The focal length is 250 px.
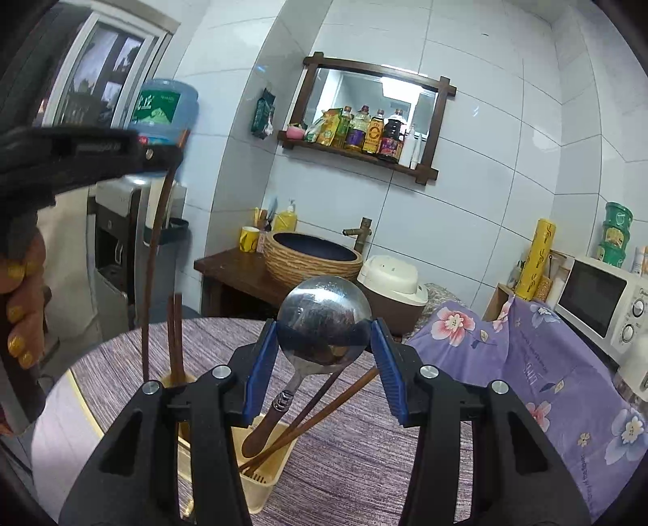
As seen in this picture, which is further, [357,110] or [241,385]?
[357,110]

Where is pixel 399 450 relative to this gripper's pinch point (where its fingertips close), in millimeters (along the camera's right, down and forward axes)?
(126, 285, 189)

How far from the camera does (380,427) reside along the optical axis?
1.208 feet

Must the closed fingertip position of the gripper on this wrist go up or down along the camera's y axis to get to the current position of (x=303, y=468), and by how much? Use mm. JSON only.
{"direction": "down", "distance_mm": 259}

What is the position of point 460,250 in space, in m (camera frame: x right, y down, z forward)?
(0.641, -0.051, 1.054)

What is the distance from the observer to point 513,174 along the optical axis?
0.903m

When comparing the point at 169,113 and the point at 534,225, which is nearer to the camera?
the point at 169,113

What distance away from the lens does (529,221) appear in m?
0.925

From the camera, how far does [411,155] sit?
95.5cm

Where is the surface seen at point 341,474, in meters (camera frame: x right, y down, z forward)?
(0.024, 0.311, 0.262)

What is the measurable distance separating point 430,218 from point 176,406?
3.810ft

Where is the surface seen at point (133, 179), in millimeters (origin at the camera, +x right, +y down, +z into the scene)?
(-706, -300, 684)

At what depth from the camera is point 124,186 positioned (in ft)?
2.044

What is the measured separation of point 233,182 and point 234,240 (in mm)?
280

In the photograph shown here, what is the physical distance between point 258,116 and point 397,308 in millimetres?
880

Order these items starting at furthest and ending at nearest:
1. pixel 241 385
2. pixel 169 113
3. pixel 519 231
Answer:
pixel 519 231 > pixel 169 113 > pixel 241 385

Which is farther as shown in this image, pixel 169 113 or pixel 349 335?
pixel 169 113

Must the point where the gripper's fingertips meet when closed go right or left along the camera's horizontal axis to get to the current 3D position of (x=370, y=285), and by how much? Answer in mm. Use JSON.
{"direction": "right", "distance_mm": 130}

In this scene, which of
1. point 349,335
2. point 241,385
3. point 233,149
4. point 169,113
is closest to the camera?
point 241,385

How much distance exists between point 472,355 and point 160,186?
44.49 inches

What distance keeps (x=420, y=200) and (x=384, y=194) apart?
0.170 meters

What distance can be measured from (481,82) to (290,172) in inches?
44.25

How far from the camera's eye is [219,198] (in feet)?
2.926

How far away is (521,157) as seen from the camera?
2.850 feet

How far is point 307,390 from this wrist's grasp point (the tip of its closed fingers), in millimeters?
367

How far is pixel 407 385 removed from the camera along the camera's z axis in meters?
0.072

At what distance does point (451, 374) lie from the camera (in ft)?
2.067
